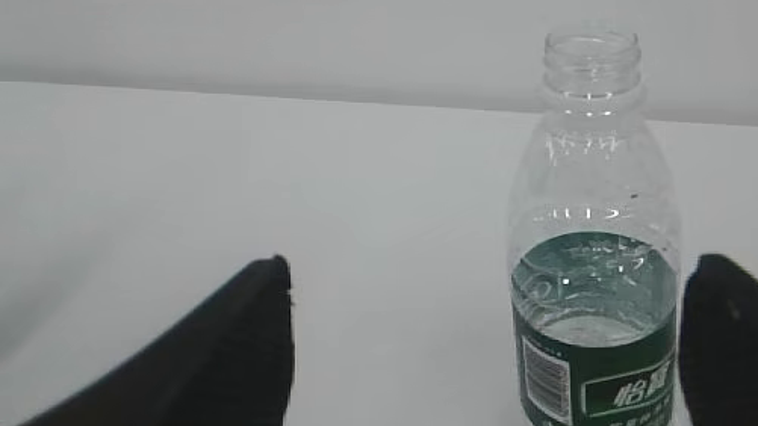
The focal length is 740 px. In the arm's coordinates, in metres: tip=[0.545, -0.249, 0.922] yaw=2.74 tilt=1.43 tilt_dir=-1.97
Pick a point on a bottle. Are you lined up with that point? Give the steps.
Bottle: at (595, 275)
Where the gripper would land if it went straight down: below the picture
Error right in the picture: about 0.038 m
Error up in the picture: about 0.088 m
Picture right, in the arm's axes = (cos(yaw), sin(yaw)) = (cos(2.74), sin(2.74)) = (-0.920, 0.391)
Picture up, in the arm's axes = (-sin(yaw), cos(yaw)) = (-0.391, -0.920)
Move = error right * picture right + error up * picture up = 0.038 * (-0.920, 0.391) + 0.088 * (-0.391, -0.920) = (-0.069, -0.066) m
Goal = tip + move = (0.545, -0.249) + (-0.069, -0.066) = (0.476, -0.315) m
Length of the move = sqrt((-0.069)^2 + (-0.066)^2) = 0.095 m
Lined up (within 0.02 m)? 0.095 >= 0.02, so no
